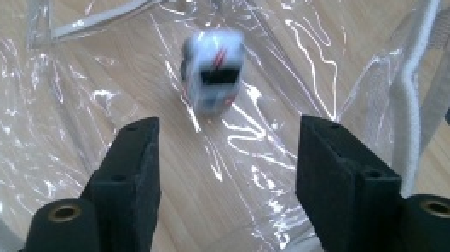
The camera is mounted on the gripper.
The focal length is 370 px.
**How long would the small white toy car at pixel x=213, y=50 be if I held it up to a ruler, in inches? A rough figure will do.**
That's around 3 in.

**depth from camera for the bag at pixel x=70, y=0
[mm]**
The depth is 327 mm.

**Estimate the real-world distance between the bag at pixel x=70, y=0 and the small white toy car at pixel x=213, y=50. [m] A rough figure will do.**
It comes to 0.15 m.

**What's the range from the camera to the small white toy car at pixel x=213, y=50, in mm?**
Roughly 258 mm.

